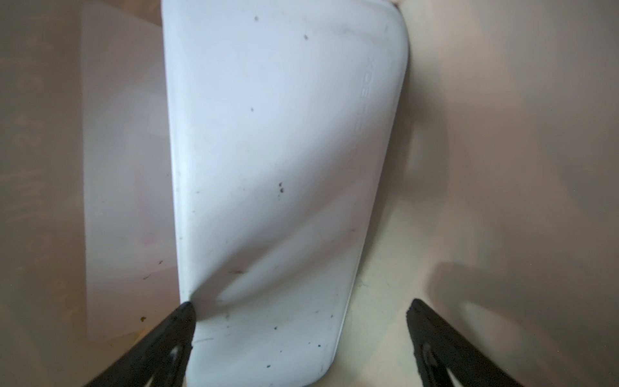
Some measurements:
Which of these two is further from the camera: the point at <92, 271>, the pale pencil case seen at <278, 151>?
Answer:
The point at <92, 271>
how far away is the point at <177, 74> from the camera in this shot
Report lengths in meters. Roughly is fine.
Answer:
0.07 metres
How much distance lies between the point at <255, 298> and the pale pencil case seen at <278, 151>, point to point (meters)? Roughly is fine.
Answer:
0.07 metres
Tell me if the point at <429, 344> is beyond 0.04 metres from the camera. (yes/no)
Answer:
Yes
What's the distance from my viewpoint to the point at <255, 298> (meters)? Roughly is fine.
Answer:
0.11 metres
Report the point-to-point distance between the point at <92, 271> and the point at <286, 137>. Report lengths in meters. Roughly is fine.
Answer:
0.17 metres
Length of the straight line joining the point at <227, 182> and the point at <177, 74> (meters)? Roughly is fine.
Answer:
0.04 metres
